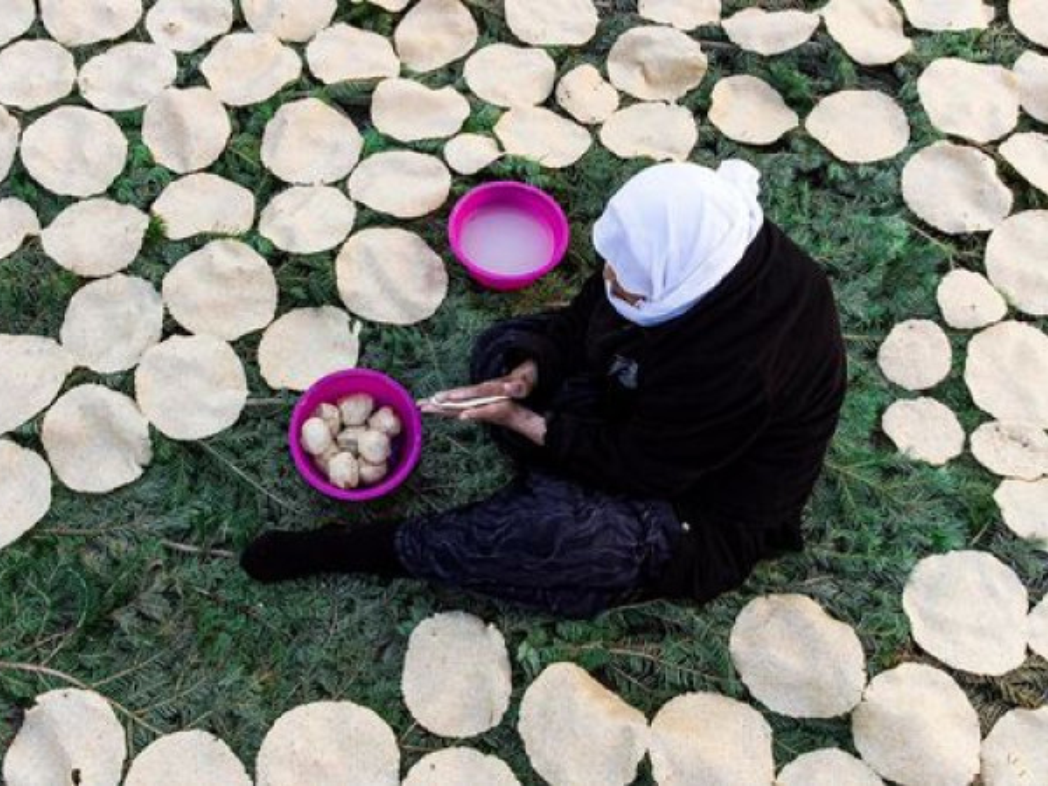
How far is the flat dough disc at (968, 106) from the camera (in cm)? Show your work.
Edges: (919, 99), (1019, 99)
True size ≈ 18.4 cm
Size in pixels = 1019 − 919 = 100 px
Focal length ≈ 1080 px
Depth = focal length × true size / size in pixels = 1080 × 18.4 / 100 = 198.7 cm
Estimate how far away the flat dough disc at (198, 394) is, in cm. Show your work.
Edges: (134, 389), (248, 389)
True size ≈ 17.9 cm
Size in pixels = 248 − 134 = 114 px
Depth = focal length × true size / size in pixels = 1080 × 17.9 / 114 = 169.6 cm
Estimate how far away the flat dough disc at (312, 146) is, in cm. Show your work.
Edges: (261, 141), (364, 141)
True size ≈ 18.0 cm
Size in pixels = 364 − 261 = 103 px
Depth = focal length × true size / size in pixels = 1080 × 18.0 / 103 = 188.7 cm
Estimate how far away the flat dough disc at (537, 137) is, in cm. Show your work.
Edges: (497, 120), (585, 153)
True size ≈ 16.7 cm
Size in pixels = √((585 − 497)² + (153 − 120)²) = 94 px
Depth = focal length × true size / size in pixels = 1080 × 16.7 / 94 = 191.9 cm
